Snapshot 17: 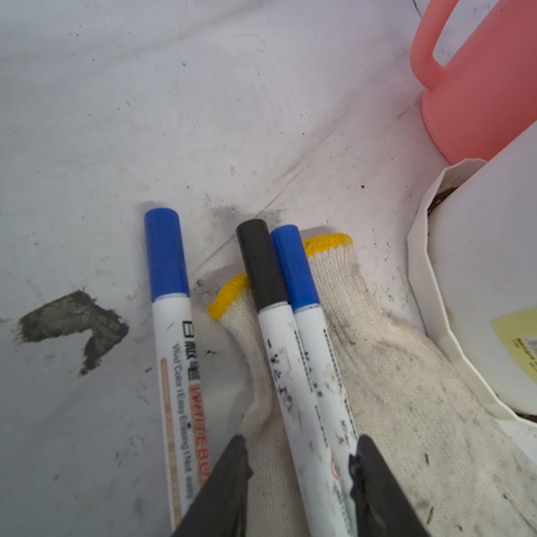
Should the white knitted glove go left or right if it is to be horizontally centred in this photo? Left.
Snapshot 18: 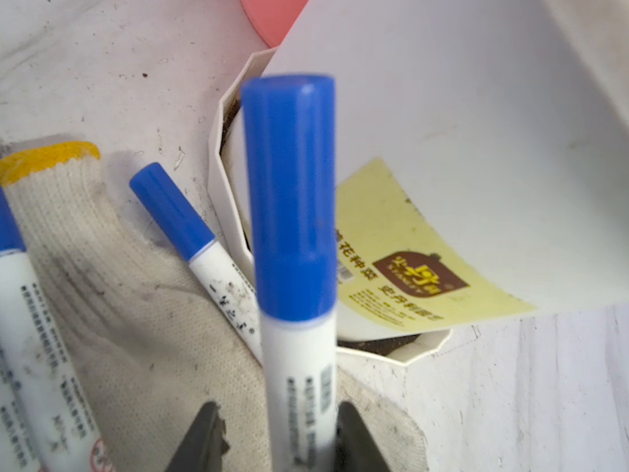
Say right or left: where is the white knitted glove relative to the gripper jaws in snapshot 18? Left.
